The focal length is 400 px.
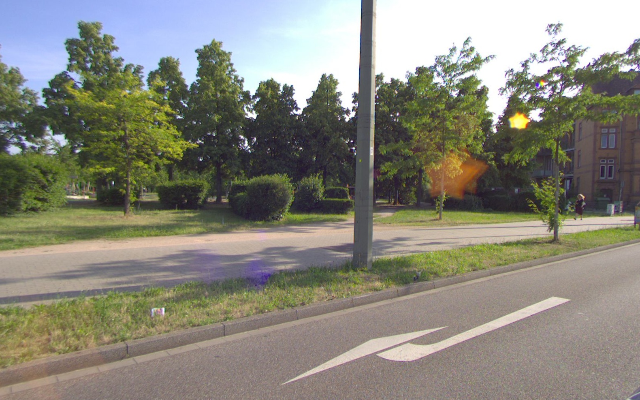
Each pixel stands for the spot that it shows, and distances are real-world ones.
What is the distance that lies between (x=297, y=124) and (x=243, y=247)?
26.1m

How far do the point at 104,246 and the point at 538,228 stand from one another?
17.0 m

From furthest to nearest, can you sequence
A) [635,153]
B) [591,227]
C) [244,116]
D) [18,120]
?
[635,153] > [18,120] > [244,116] > [591,227]

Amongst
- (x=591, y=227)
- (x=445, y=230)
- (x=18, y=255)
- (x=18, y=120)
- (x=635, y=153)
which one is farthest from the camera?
(x=635, y=153)

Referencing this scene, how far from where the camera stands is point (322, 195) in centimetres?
2585

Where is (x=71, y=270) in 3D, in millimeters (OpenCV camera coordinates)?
(-4247, 1166, 6842)

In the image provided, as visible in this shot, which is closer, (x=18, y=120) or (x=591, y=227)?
(x=591, y=227)

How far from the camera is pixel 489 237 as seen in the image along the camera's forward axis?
1384 centimetres

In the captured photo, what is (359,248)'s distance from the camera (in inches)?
313

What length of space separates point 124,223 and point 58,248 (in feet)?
19.5

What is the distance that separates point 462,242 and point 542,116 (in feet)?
19.9

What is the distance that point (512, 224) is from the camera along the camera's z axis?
1952cm

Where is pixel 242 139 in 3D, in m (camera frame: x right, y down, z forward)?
(-6.65, -5.05, 34.62)

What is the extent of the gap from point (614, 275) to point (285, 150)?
92.9 feet

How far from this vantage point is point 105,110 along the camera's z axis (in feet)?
57.4

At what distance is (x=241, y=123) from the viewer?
32.1 meters

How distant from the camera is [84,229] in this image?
12514 mm

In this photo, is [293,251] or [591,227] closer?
[293,251]

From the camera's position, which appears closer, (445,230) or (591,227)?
(445,230)

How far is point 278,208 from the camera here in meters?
18.7

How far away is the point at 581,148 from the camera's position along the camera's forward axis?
5700 centimetres

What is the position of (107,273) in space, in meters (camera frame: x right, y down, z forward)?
(-3.59, 1.20, 6.77)

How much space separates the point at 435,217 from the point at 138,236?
49.5 ft
